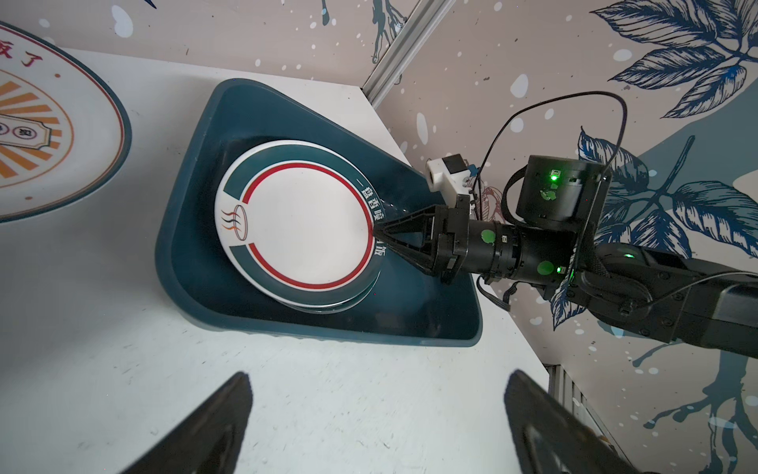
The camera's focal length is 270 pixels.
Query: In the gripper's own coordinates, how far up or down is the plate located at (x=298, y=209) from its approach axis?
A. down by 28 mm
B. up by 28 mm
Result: A. down by 28 mm
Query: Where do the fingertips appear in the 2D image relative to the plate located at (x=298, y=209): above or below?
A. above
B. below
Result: B. below
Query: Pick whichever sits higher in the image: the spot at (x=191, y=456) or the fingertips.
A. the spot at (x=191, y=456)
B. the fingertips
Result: B. the fingertips
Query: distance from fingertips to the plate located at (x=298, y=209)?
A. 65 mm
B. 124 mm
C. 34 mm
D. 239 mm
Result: D. 239 mm
